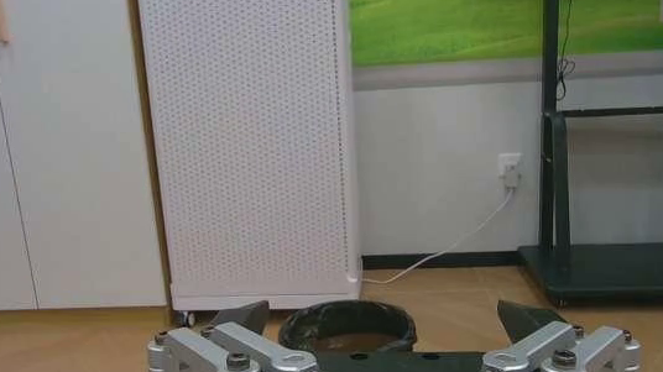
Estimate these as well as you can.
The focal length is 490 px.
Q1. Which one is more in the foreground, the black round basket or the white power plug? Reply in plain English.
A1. In the comparison between the black round basket and the white power plug, the closer to the camera is the black round basket.

